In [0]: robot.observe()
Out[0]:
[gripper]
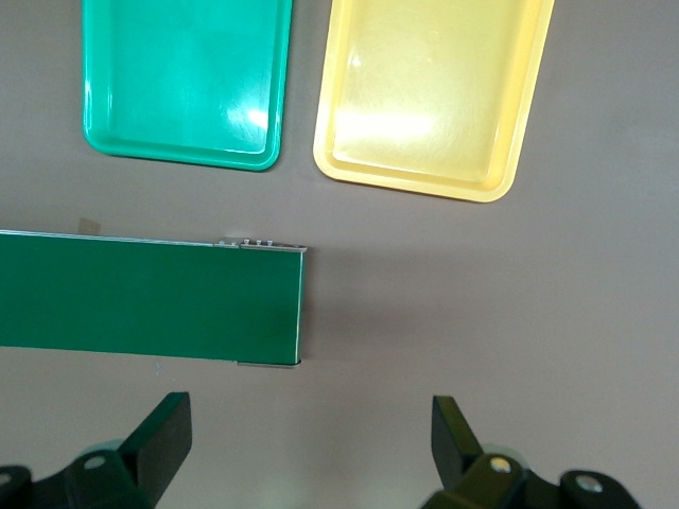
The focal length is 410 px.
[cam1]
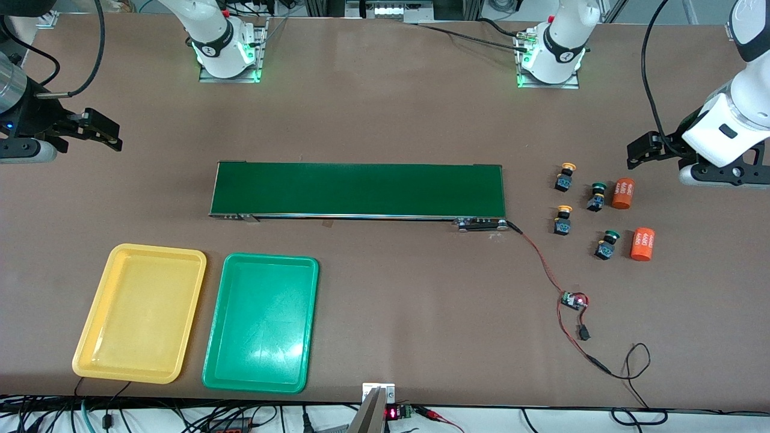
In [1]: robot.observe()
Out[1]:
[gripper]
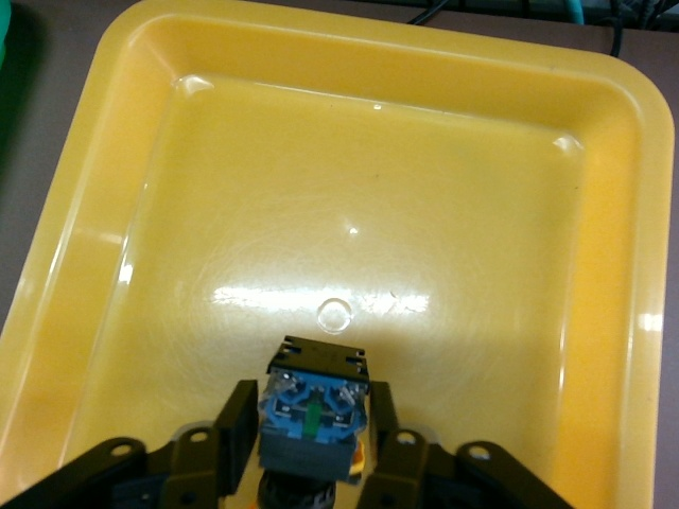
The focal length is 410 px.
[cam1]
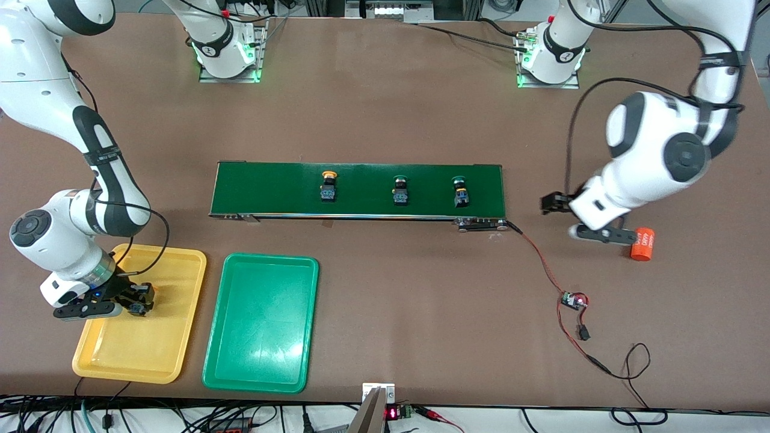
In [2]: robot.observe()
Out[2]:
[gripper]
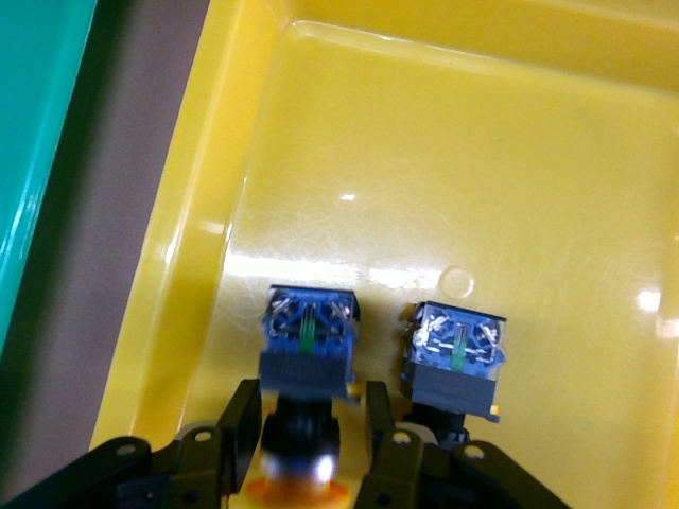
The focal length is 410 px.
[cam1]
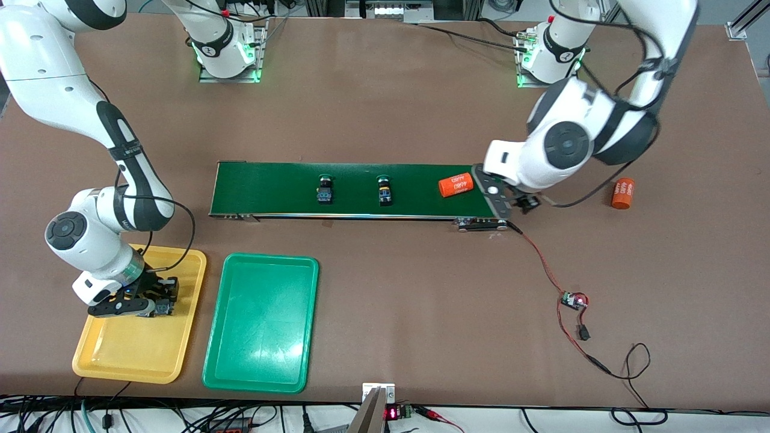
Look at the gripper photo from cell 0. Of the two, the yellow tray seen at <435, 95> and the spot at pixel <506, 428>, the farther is the spot at pixel <506, 428>.
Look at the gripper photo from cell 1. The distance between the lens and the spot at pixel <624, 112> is 18 centimetres.
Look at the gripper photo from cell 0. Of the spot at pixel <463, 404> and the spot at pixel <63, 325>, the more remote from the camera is the spot at pixel <463, 404>.
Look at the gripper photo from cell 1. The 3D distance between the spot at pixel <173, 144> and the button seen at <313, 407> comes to 15 centimetres.
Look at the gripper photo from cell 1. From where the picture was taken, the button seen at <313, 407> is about 14 centimetres away.
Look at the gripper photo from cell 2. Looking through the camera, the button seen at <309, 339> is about 15 centimetres away.
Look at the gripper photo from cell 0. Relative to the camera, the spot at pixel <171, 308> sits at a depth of 52 centimetres.
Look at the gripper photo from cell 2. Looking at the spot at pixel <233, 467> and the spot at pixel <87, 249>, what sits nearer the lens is the spot at pixel <233, 467>.
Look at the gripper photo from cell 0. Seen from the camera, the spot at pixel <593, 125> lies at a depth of 55 centimetres.
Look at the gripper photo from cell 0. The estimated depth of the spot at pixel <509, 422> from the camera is 63 centimetres.
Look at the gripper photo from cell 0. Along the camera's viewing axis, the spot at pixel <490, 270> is 58 centimetres out.
